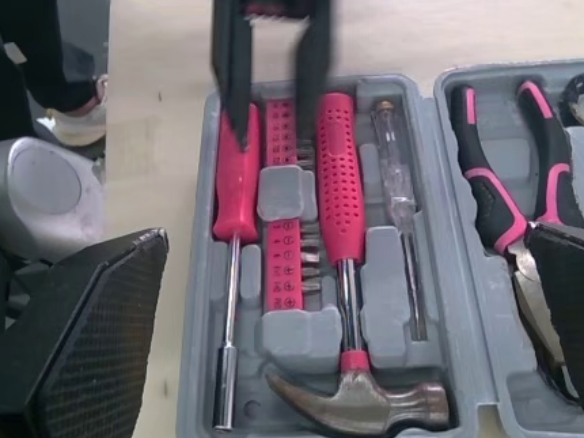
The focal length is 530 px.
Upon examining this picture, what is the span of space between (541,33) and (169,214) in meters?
0.250

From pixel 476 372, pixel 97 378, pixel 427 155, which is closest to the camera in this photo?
pixel 97 378

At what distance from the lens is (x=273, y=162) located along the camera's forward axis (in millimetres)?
278

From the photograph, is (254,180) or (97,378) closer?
(97,378)

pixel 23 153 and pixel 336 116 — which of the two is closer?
pixel 336 116

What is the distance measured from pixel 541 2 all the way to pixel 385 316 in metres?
0.246

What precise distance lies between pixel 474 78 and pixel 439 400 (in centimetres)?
17.3

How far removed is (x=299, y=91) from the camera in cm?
23.8

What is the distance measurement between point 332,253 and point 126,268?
0.174 m

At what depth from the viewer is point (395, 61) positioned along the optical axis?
324 millimetres

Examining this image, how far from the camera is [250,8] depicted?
0.734 feet

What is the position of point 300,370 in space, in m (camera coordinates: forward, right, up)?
(0.228, 0.003, -0.063)

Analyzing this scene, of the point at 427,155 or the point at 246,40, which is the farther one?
the point at 427,155

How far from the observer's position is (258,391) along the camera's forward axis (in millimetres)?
226

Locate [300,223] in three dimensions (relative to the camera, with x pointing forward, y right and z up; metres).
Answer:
(0.261, 0.004, -0.002)

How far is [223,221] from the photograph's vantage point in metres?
0.257

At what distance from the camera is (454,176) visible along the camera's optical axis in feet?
0.856

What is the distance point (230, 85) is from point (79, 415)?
0.568 feet

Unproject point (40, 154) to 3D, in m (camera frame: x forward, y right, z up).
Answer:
(0.403, -0.190, 0.048)

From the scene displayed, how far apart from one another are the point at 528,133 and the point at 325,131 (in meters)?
0.107

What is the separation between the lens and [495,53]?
0.321 meters

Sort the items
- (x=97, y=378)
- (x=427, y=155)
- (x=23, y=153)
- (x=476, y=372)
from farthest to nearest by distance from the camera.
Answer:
(x=23, y=153) > (x=427, y=155) > (x=476, y=372) > (x=97, y=378)

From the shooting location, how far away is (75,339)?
0.210ft
